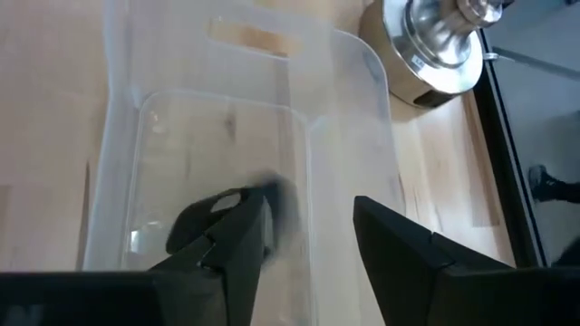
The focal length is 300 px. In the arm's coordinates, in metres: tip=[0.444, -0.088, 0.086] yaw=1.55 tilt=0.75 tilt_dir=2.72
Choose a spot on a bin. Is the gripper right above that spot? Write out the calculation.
Bin: pixel (227, 155)
Spot straight below the gripper: (254, 233)
Offset right in the picture ≈ -0.021 m
Offset up in the picture ≈ 0.051 m
Picture right, in the arm's axes = (cos(yaw), sin(yaw)) = (cos(1.55), sin(1.55)) = (0.021, 1.000)
Picture up, in the arm's axes = (-sin(yaw), cos(yaw)) = (-1.000, 0.021)
Move = offset right * picture right + offset up * picture up = -0.021 * (0.021, 1.000) + 0.051 * (-1.000, 0.021) = (-0.051, -0.020) m
Target = tip + move = (0.444, -0.088) + (-0.051, -0.020) = (0.393, -0.108) m
Distance to move = sqrt((-0.051)^2 + (-0.020)^2) = 0.055 m
Lined up (within 0.02 m)? 0.055 >= 0.02, so no
